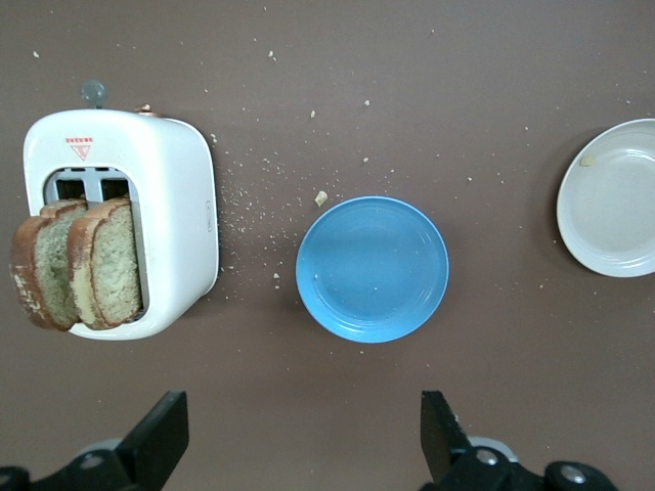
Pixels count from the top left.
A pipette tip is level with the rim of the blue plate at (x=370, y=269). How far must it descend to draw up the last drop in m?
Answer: 0.019 metres
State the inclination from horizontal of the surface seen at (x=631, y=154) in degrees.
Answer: 1°
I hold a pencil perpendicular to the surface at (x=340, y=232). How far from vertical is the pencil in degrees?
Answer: 9°
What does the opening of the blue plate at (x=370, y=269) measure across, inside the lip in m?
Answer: 0.186 metres
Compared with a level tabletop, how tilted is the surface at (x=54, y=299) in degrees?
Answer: 89°
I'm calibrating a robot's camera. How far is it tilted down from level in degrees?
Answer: 77°
